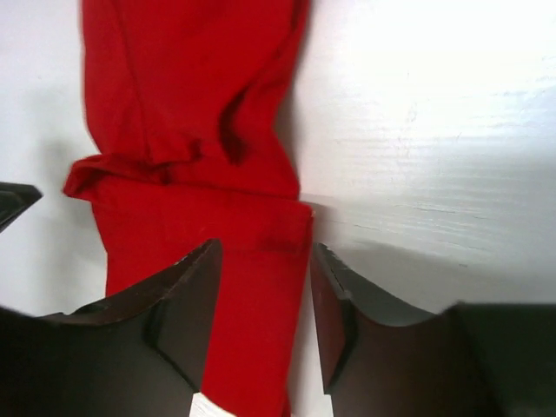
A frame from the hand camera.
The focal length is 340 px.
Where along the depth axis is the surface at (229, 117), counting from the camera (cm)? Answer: 20.0 centimetres
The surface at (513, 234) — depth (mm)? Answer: 139 millimetres
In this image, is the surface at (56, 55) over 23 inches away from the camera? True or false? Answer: False
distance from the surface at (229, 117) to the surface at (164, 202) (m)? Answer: 0.083 metres
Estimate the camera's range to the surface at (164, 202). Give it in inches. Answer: 9.5 inches
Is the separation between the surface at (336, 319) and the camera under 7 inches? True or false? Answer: True
